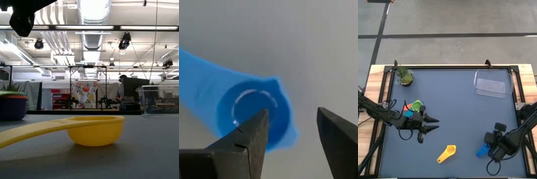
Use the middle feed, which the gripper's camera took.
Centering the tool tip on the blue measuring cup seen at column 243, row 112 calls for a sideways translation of 0.05 meters to the left.
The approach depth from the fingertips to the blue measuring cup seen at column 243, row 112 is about 0.04 meters.
